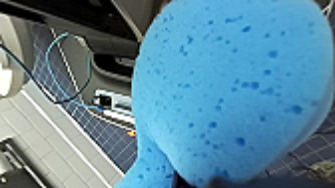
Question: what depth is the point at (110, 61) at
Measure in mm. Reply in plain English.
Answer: The camera is 453 millimeters from the point at (110, 61).

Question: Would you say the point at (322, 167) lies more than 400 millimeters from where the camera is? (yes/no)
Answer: Yes.

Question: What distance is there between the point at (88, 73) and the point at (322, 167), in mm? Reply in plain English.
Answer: Roughly 833 millimeters.

